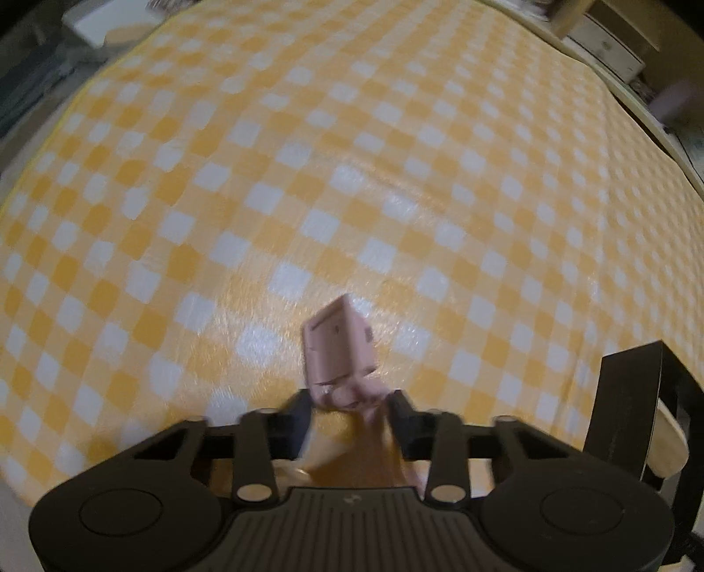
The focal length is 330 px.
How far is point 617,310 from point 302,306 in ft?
0.973

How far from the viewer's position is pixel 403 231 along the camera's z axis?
0.697 ft

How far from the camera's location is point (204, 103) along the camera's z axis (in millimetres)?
195

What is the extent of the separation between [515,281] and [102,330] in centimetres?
28.7

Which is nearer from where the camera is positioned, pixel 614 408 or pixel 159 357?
pixel 159 357

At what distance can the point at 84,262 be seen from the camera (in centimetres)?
16.4

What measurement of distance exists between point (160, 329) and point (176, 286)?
0.028 m

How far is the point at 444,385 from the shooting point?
197 millimetres

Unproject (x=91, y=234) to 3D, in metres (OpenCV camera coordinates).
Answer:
(-0.178, -0.060, 0.167)

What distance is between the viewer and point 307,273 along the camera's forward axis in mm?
194

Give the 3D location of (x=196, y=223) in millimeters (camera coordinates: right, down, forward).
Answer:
(-97, -62, 184)

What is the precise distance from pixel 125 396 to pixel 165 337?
45 millimetres

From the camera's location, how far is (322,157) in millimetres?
209

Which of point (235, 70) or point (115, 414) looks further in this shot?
point (235, 70)

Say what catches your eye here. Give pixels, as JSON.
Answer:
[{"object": "small pink block", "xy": [339, 352]}]

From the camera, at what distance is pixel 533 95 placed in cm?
27.1

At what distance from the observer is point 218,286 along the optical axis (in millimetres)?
181
